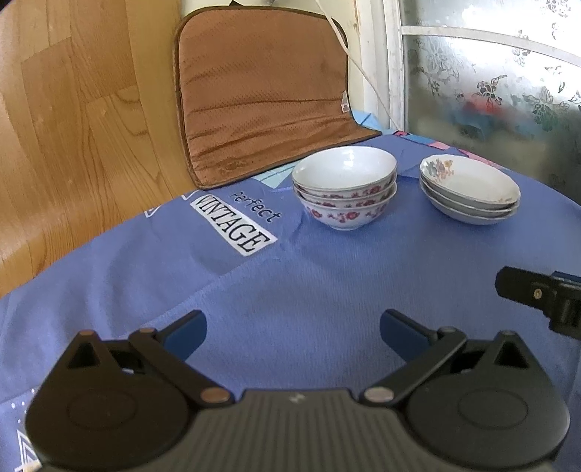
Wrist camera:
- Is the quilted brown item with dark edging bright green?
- No, the quilted item with dark edging is brown.
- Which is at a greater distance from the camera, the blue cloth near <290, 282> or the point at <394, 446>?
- the blue cloth near <290, 282>
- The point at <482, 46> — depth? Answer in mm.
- 339 millimeters
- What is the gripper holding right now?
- The gripper isn't holding anything; its fingers are open and empty.
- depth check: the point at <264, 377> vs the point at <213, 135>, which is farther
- the point at <213, 135>
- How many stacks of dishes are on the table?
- Two stacks
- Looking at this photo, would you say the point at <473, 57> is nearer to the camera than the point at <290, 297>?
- no
